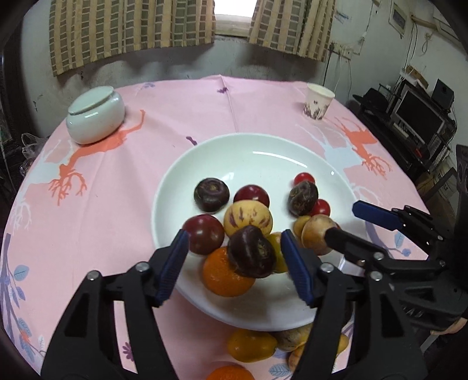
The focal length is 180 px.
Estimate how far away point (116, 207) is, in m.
0.195
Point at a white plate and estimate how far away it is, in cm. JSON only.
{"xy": [181, 178], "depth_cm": 21.2}
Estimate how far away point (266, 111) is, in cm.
38.1
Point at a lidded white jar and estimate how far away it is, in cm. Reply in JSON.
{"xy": [94, 115], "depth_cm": 23.5}
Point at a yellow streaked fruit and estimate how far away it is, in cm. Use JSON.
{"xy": [248, 217], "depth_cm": 14.8}
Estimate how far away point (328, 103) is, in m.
0.349
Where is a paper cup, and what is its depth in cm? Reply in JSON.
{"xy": [317, 100], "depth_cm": 34.9}
